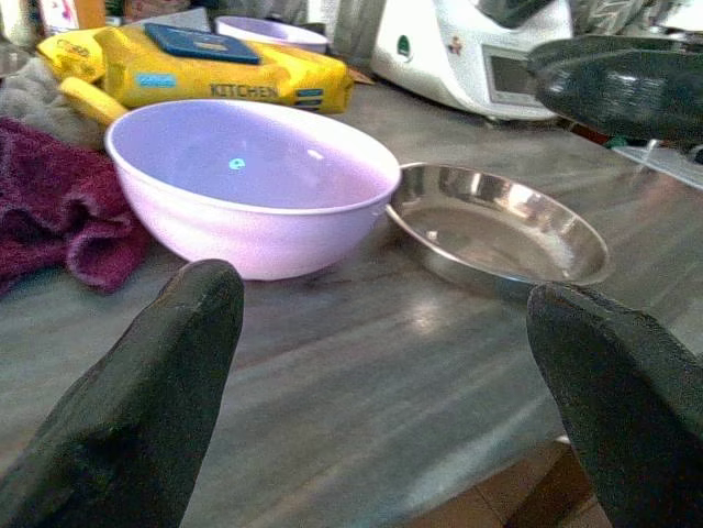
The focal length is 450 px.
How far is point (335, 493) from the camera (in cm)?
15.3
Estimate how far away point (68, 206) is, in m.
0.209
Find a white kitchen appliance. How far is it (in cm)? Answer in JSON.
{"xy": [443, 50], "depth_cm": 58.5}
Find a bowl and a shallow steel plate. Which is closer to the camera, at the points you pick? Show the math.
Bowl: pixel (271, 189), depth ≈ 28.1 cm
Shallow steel plate: pixel (484, 230), depth ≈ 33.6 cm
Compare the depths: 28.1 < 33.6
Closer: bowl
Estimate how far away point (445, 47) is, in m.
0.584
